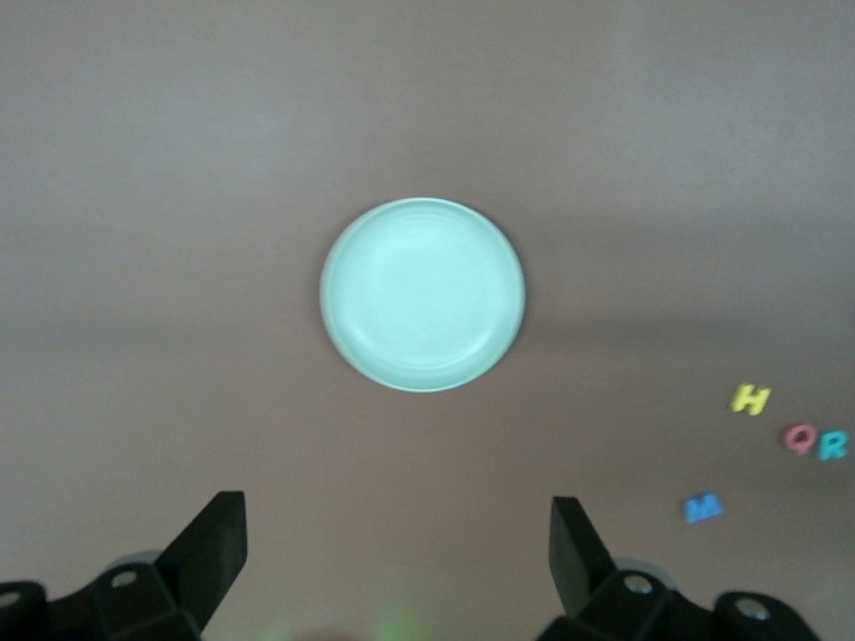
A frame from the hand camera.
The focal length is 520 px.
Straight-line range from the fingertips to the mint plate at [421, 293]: 15.2 in.
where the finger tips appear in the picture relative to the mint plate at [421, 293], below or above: Below.
